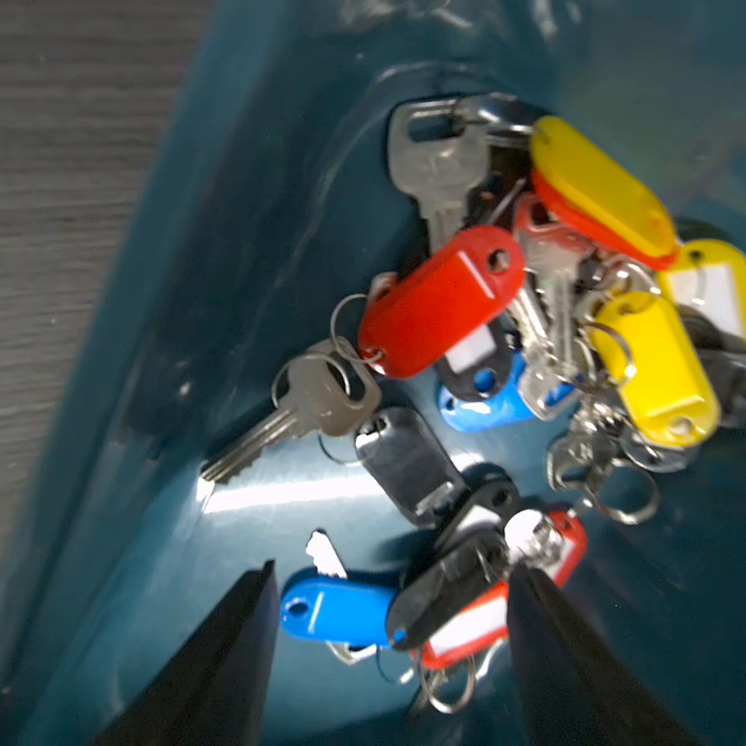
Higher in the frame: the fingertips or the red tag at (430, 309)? The red tag at (430, 309)
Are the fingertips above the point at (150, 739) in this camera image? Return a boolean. True
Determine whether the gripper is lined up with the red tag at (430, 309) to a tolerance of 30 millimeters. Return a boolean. False
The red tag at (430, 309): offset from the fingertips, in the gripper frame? 12 millimeters to the right, 52 millimeters up and 35 millimeters forward
